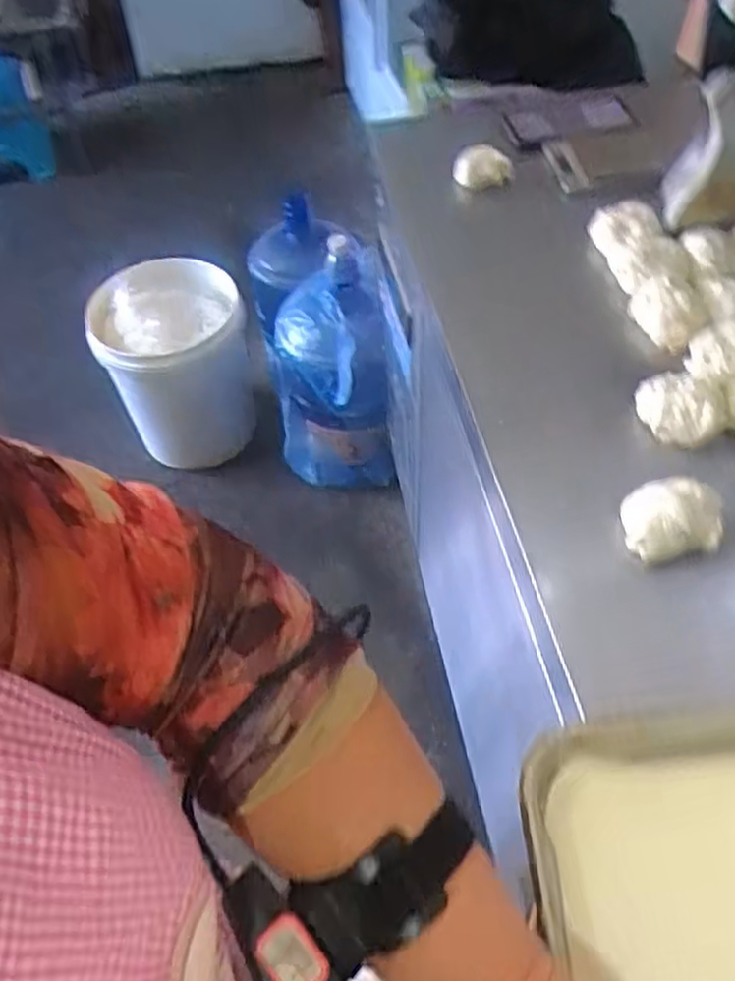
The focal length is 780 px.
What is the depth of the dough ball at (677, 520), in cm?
64.2
